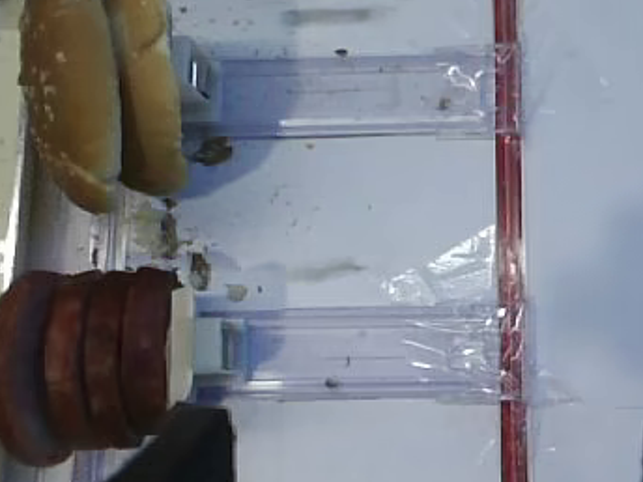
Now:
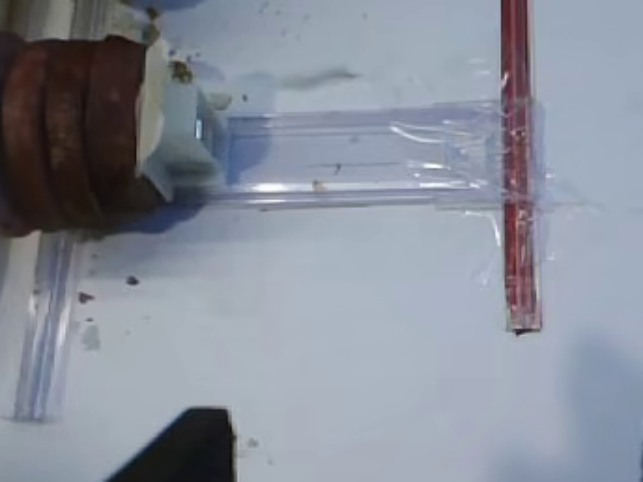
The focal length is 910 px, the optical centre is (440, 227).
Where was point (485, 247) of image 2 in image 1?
[483, 439]
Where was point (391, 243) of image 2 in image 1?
[397, 437]
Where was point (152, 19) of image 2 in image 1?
[169, 208]
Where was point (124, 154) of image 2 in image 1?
[156, 395]
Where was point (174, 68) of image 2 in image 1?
[192, 260]
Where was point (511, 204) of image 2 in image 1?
[506, 402]
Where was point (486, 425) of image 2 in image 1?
out of view
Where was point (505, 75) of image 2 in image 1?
[500, 274]
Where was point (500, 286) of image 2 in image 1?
[497, 480]
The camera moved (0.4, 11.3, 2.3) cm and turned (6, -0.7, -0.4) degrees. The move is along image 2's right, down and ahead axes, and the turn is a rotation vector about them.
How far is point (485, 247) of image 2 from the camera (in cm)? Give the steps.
Same point in image 1: (483, 439)
Lens distortion: small
Corrected for the turn = (483, 439) rotated by (-6, 0.7, 0.4) degrees = (494, 543)
Shift in y = 543 − 247 = 296 px
Pixels from centre = 543 − 227 = 316 px
Depth = (focal length × move down − pixels from centre × move ahead) ÷ shift = (910 × 11.3 − 316 × 2.3) ÷ 296 = (10283 − 726.8) ÷ 296 = 9556.2 ÷ 296 = 32.3 cm
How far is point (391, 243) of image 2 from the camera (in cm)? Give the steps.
Same point in image 1: (397, 437)
Lens distortion: small
Corrected for the turn = (397, 437) rotated by (-6, 0.7, 0.4) degrees = (405, 540)
Shift in y = 540 − 243 = 297 px
Pixels from centre = 540 − 227 = 313 px
Depth = (focal length × move down − pixels from centre × move ahead) ÷ shift = (910 × 11.3 − 313 × 2.3) ÷ 297 = (10283 − 719.9) ÷ 297 = 9563.1 ÷ 297 = 32.2 cm
